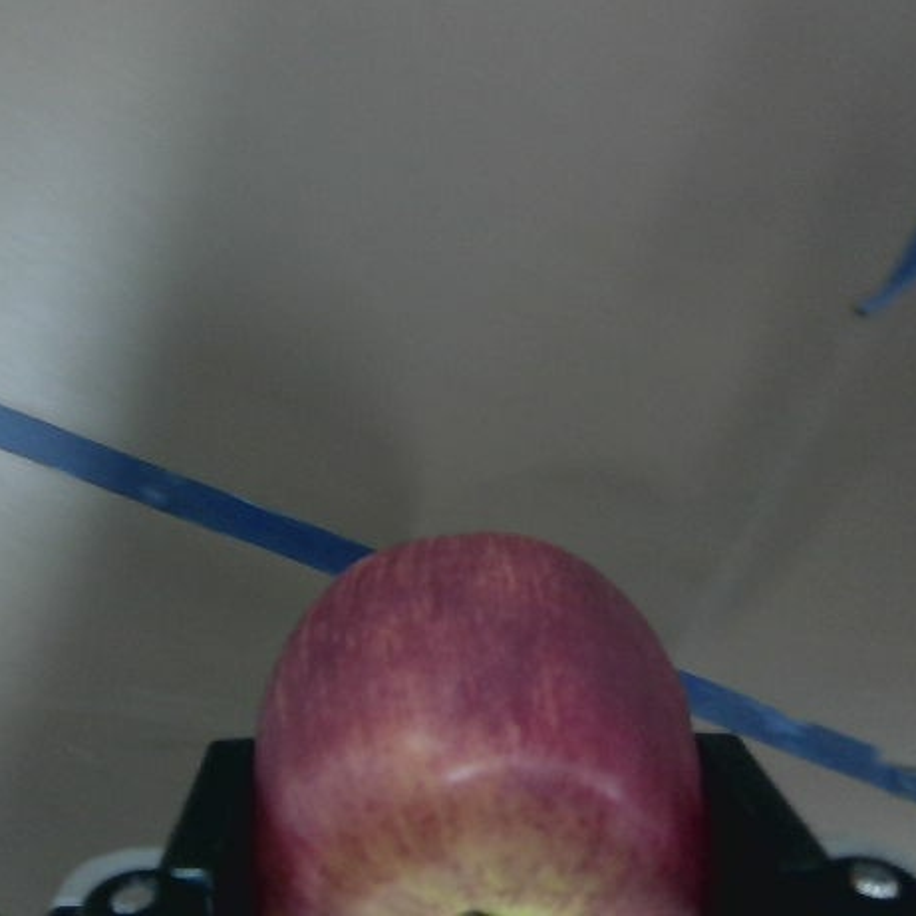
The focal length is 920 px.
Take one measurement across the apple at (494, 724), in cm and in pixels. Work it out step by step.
Physical size ~ 6.4 cm
Opposite edges: (259, 724), (690, 724)
Apparent size = 690 - 259 = 431 px
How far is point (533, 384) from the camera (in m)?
0.213
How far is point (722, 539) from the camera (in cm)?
22.0
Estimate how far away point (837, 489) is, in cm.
21.8
